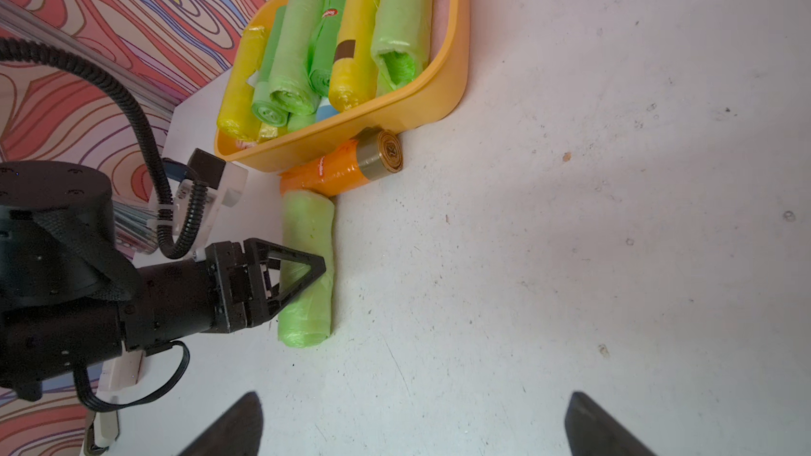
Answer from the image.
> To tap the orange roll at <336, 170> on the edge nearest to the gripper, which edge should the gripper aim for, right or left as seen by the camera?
right
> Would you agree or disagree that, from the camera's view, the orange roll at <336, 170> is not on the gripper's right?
agree
